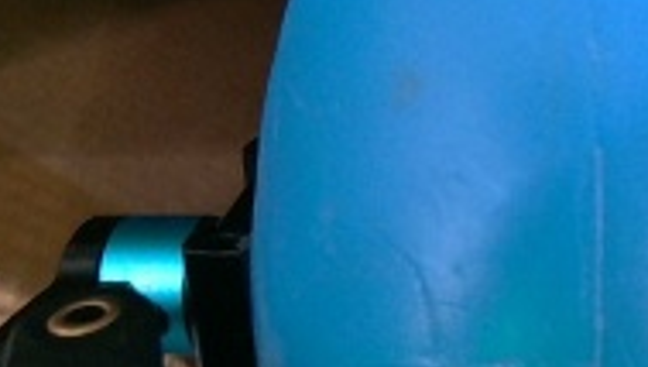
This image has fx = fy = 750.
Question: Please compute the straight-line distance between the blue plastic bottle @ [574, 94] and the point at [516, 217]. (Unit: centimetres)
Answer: 1.2 cm

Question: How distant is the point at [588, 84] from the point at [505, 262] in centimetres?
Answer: 1.7 cm

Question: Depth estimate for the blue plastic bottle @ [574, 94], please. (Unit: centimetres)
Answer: 6.1 cm

